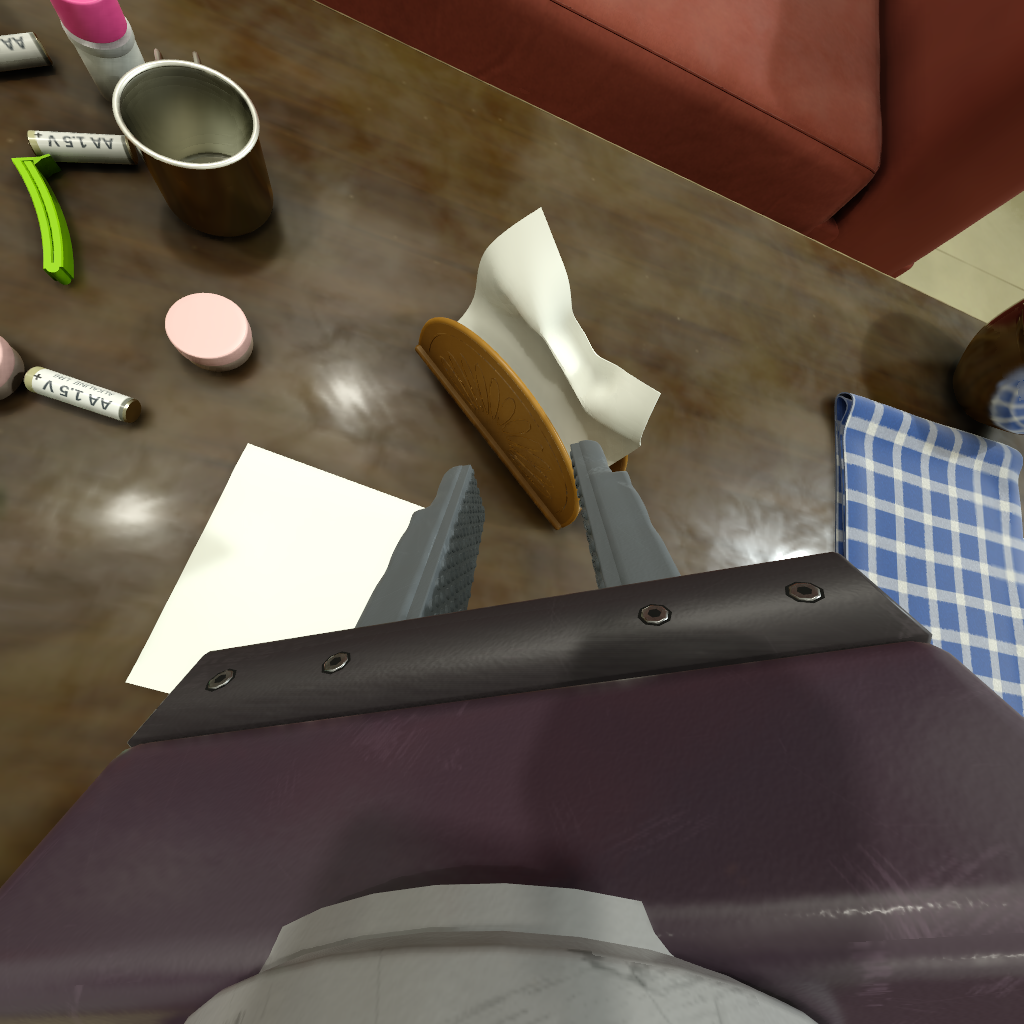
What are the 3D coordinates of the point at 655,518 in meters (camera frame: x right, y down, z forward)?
(0.107, 0.005, 0.342)

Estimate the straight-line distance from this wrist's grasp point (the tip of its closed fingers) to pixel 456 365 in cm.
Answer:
13.7

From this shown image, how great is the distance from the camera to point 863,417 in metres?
0.403

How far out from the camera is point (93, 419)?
0.841 feet

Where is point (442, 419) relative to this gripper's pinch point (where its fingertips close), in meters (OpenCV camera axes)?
(-0.053, -0.051, 0.127)

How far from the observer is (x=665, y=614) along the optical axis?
0.066 m

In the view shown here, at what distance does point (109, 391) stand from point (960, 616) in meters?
0.653

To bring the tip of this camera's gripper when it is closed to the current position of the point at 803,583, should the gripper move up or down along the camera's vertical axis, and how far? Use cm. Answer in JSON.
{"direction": "down", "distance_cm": 2.3}

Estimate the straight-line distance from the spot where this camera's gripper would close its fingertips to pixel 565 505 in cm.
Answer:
10.9

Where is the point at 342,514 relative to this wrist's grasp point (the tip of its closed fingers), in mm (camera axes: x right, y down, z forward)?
(-110, 14, 96)

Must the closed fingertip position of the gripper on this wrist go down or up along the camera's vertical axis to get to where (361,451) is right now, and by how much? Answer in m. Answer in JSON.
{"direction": "up", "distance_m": 0.026}

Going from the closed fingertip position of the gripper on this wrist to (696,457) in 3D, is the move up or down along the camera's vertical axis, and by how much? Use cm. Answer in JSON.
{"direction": "up", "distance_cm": 3.1}

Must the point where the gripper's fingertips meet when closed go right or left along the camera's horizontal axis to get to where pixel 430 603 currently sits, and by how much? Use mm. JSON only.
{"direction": "left", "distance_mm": 24}

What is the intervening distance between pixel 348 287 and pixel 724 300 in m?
0.315

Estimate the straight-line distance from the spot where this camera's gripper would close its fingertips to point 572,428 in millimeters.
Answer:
132

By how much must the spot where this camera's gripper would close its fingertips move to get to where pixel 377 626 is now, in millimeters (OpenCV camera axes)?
(-29, 32, -105)

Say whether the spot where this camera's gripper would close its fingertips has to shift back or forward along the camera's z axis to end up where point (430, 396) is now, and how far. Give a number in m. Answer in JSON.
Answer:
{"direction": "forward", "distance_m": 0.128}

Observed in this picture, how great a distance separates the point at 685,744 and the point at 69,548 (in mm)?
319

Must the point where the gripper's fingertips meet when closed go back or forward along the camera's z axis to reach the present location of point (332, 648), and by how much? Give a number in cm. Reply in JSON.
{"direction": "back", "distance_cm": 10.8}

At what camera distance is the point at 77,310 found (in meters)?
0.265
